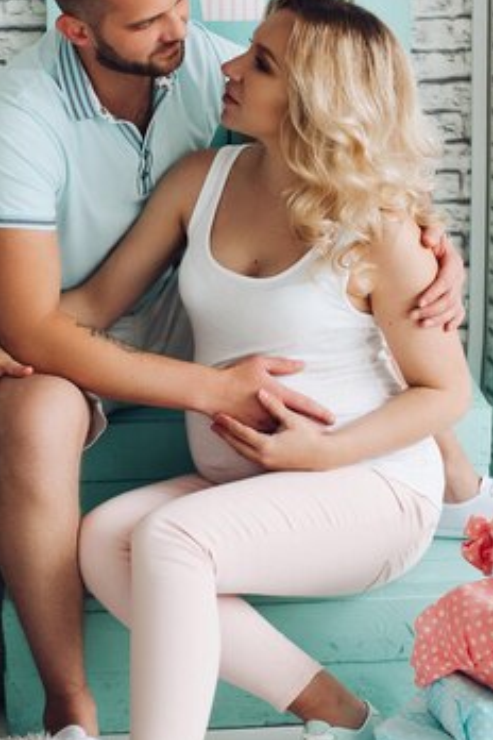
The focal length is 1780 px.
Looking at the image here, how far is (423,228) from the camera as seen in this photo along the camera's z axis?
8.27 feet

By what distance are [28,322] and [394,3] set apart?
0.94 m

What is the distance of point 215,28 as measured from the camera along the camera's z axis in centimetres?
301

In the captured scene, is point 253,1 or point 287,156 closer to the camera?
point 287,156

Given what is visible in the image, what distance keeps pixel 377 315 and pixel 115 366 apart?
38 cm

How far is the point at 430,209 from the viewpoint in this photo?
259cm

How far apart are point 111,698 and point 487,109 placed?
1.24 metres

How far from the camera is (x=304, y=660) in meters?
2.51

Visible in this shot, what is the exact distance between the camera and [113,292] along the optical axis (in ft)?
8.85

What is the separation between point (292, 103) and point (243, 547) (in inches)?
23.8

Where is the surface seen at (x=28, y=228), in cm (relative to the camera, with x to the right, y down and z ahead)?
(-31, -20, 255)

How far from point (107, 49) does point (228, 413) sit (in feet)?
1.82

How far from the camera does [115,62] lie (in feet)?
8.43

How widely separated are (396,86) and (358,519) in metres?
0.60

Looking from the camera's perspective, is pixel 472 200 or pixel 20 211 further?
pixel 472 200

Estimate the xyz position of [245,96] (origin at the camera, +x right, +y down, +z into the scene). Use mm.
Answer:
(-1, -382, 2481)

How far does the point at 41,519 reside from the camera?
8.15ft

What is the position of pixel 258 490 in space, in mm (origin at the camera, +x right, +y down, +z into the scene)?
(16, 164, 2435)

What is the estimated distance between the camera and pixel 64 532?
2.50 metres

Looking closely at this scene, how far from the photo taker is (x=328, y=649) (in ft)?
8.75

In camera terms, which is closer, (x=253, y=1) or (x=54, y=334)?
(x=54, y=334)
